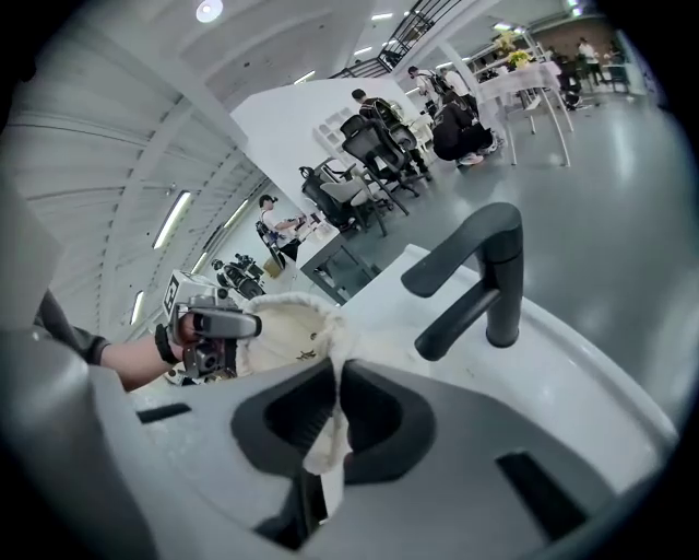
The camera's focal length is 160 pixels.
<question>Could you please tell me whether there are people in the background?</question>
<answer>Yes, several people are in the background.</answer>
<question>How do the spot at pixel 476,371 and the spot at pixel 298,156 compare, which is closer to the camera? Reply in plain English.</question>
<answer>Between the spot at pixel 476,371 and the spot at pixel 298,156, the lens is nearest to the spot at pixel 476,371.</answer>
<question>Which sits closer to the camera, the spot at pixel 437,170 or the spot at pixel 209,172, in this frame? Reply in plain English.</question>
<answer>Measured from the camera, the closer of the spot at pixel 437,170 and the spot at pixel 209,172 is the spot at pixel 437,170.</answer>
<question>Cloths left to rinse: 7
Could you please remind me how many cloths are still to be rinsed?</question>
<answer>7 cloths</answer>
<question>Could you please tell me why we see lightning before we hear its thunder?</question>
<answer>Light travels much faster than sound.</answer>
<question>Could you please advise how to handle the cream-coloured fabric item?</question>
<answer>Grip its edge gently</answer>
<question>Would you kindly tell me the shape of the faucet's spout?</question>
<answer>A straight, angled tube</answer>
<question>Estimate depth: the spot at pixel 482,287. Reply in plain English.</question>
<answer>From the viewpoint of this photo, the spot at pixel 482,287 is 11.5 cm away.</answer>
